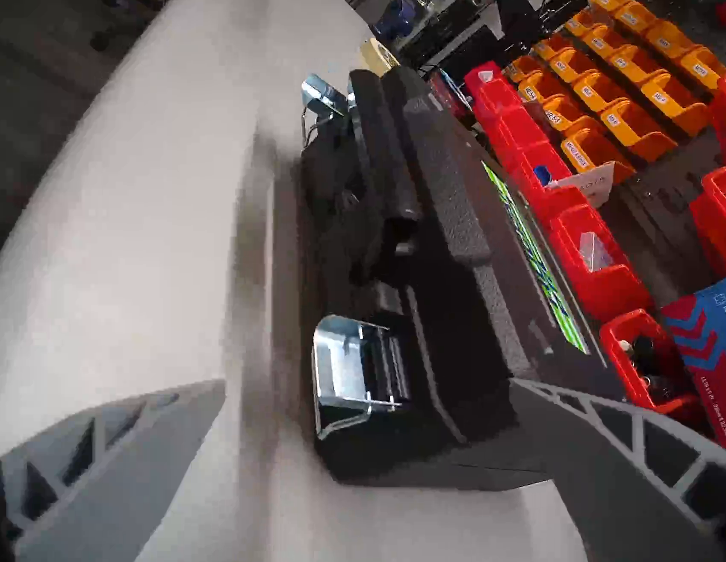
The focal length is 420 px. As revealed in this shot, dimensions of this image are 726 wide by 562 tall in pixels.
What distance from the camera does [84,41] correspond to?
140.4cm

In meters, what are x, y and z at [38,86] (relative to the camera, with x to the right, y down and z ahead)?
(-1.048, -0.626, 1.169)

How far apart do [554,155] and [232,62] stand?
0.464 metres

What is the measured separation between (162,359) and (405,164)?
144 millimetres

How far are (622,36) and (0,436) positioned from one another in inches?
37.98

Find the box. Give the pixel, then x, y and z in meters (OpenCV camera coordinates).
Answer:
(446, 269), at (0.035, -0.005, 0.172)

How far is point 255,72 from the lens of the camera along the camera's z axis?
35.6 centimetres

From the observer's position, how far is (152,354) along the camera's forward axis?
16.3 centimetres

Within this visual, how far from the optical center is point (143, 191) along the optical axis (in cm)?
20.0

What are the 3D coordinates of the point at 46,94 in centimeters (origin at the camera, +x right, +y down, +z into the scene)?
(-101.9, -59.7, 118.0)

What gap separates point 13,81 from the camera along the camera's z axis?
3.622 feet

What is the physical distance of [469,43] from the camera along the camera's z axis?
88.9 centimetres

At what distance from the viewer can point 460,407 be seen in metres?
0.149

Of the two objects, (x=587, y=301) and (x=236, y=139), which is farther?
(x=587, y=301)

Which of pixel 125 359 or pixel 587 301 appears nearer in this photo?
pixel 125 359

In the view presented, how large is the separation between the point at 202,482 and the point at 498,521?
0.224 m

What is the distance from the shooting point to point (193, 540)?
13.7cm
